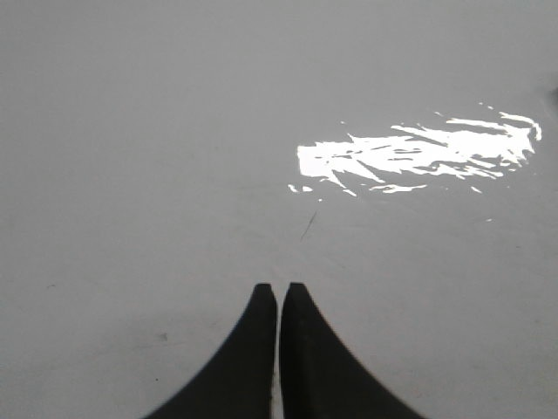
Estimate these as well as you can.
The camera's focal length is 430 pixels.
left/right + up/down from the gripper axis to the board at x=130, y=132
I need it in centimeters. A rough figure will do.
left 8 centimeters and up 2 centimeters

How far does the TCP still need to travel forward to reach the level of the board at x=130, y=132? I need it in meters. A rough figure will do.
around 0.13 meters

